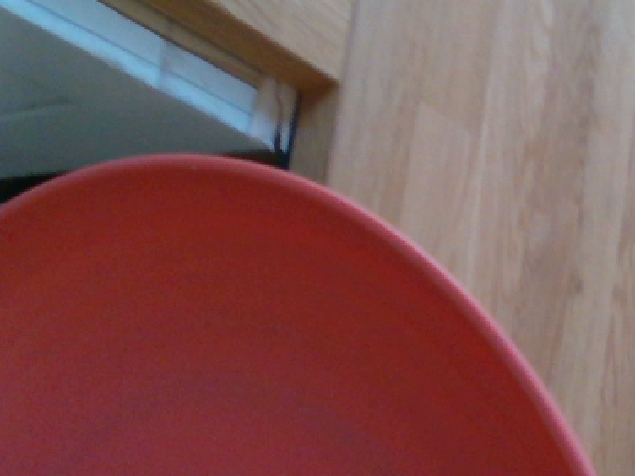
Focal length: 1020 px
<question>Can you tell how far the surface at 7,48 is from the camera in m? Tell me briefly.</question>
<answer>Maybe 0.41 m.</answer>
<question>Give the depth of the surface at 311,127 relative to the camera. Report lengths in m. Answer in a sentence.</question>
<answer>It's about 0.44 m away.</answer>
<question>Which sits further from the lens, the surface at 41,22 or the surface at 112,142? Answer in a sentence.</question>
<answer>The surface at 112,142 is more distant.</answer>
